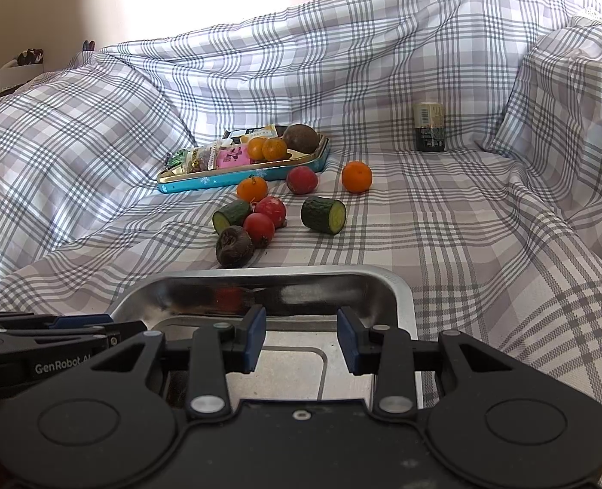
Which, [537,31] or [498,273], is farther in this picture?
[537,31]

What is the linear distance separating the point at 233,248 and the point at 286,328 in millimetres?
96

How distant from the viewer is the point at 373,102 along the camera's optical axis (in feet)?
1.912

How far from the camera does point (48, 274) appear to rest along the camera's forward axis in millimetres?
282

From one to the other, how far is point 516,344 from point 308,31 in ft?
2.101

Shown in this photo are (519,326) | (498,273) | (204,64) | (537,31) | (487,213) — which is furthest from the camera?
(204,64)

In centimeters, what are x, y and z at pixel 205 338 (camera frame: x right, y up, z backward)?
(-2.7, -2.7, -8.6)

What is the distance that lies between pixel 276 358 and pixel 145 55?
764 millimetres

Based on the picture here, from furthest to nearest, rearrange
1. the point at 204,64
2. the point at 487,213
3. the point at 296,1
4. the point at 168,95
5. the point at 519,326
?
the point at 168,95 > the point at 204,64 > the point at 296,1 > the point at 487,213 > the point at 519,326

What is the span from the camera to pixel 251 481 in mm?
39

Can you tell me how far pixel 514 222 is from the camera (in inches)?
10.64

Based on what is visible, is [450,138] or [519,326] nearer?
[519,326]

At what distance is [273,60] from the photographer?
60.5 centimetres

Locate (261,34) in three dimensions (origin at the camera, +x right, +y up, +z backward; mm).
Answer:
(-81, 427, -552)

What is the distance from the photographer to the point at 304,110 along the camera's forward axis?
636 mm

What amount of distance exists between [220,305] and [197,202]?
0.251 m

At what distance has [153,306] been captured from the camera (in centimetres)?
28.5

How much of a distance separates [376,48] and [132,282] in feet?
1.826

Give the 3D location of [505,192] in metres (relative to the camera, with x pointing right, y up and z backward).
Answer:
(0.264, 0.065, -0.351)

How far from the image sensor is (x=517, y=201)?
281mm

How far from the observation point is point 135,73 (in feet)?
2.066

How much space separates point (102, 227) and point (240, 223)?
30.4cm

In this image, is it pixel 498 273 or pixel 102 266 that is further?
pixel 102 266
